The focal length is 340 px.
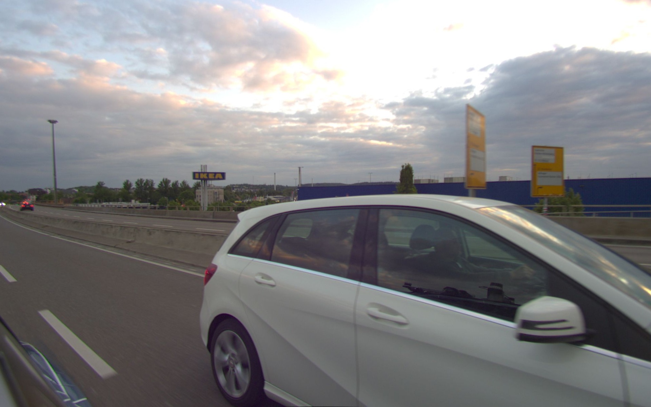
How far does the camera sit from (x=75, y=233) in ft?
59.1

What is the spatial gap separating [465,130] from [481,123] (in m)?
2.74

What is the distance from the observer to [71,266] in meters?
8.55

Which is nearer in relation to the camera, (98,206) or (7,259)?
(7,259)

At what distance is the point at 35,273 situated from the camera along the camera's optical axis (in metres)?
7.75

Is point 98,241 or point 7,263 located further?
point 98,241

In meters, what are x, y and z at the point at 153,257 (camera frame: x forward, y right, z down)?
(10.07, -4.98, 1.60)

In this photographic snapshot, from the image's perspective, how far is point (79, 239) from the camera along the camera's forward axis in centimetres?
1571

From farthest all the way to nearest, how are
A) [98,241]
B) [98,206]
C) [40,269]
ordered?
1. [98,206]
2. [98,241]
3. [40,269]

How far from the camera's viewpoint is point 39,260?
957 centimetres

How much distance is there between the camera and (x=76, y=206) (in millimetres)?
62682

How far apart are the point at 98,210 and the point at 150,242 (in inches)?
1851

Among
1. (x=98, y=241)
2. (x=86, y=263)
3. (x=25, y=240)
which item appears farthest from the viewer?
(x=25, y=240)

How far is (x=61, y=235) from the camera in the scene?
18.3m

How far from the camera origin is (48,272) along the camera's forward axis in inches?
306

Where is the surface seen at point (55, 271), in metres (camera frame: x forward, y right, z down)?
(7.90, -6.19, 1.57)

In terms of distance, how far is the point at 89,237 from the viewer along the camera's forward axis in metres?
15.7

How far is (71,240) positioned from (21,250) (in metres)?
3.94

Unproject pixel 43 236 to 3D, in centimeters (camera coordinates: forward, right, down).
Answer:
(1851, -1513, 181)

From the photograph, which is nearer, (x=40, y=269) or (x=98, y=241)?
(x=40, y=269)

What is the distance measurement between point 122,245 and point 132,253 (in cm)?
193

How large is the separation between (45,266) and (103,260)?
1.33 m

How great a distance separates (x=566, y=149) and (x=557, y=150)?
571 millimetres
